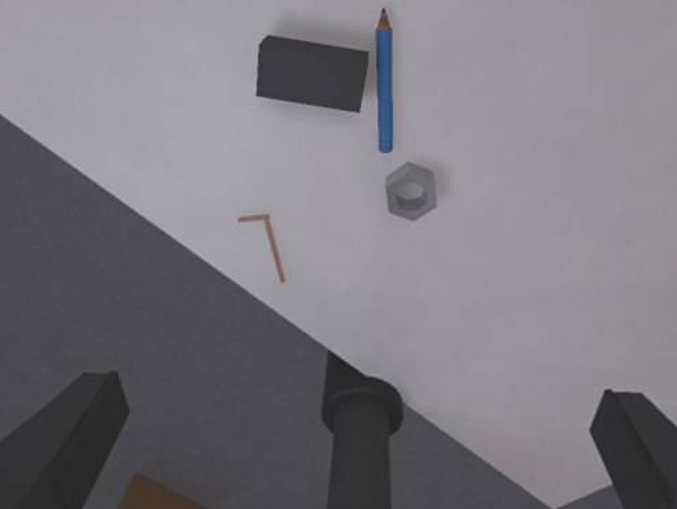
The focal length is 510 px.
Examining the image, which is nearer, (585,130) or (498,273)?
(585,130)

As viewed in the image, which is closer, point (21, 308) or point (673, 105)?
point (673, 105)

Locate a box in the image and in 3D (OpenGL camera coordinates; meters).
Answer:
(312, 73), at (-0.018, 0.122, -0.344)

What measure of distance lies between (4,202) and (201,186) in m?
1.346

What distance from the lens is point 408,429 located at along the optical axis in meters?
1.913

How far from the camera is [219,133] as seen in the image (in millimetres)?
407

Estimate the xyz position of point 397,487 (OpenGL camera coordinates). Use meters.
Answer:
(0.245, -0.961, -2.118)

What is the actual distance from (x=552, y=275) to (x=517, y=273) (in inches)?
1.20

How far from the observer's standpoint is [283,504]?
7.347 feet

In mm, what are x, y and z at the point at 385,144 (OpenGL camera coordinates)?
(36, 85, -392)

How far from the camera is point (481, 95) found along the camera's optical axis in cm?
37.8

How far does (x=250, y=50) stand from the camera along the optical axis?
371mm

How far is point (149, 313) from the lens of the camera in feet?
5.506

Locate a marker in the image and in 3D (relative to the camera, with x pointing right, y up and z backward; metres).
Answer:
[385, 84], at (0.034, 0.122, -0.367)

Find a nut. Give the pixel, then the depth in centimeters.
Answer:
(417, 203), 42.0 centimeters

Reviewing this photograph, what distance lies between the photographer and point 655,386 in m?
0.528

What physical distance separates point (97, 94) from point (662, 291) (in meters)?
0.510

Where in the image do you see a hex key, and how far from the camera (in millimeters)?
(270, 240), 455 millimeters

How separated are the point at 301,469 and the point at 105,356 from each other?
0.893 meters

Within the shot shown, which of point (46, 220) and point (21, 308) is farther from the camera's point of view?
point (21, 308)

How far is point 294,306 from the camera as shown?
1.643 feet
